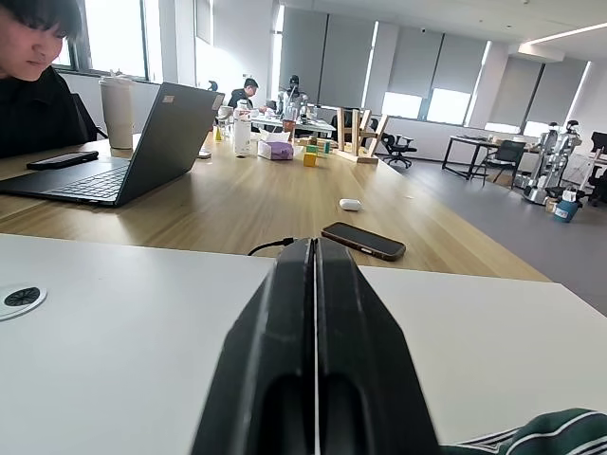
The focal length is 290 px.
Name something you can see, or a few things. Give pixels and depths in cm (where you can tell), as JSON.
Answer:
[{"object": "wooden desk", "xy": [238, 203], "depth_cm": 66.0}, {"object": "T-shirt", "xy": [545, 439]}, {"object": "phone", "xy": [362, 242], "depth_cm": 52.9}, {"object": "laptop", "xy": [143, 142], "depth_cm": 49.9}]

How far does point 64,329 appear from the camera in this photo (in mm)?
259

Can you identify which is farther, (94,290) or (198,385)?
(94,290)

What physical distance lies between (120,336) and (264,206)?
44.1 cm

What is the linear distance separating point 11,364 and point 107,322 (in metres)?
0.070

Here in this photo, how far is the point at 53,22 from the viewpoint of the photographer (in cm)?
60.9

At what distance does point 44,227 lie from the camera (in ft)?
1.436

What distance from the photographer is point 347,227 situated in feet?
1.947

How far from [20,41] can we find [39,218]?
18.35 inches

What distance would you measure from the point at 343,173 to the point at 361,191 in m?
0.286

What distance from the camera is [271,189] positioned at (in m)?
0.821

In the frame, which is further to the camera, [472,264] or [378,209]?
[378,209]

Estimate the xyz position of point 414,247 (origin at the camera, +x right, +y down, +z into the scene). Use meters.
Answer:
(0.207, 0.016, 0.555)

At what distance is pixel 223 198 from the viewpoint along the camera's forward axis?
67.4 centimetres

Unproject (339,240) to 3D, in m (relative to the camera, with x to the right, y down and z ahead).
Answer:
(0.060, 0.001, 0.538)

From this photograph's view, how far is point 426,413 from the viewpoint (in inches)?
2.01

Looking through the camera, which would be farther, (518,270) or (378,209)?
(378,209)

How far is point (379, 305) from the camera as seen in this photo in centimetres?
6.7
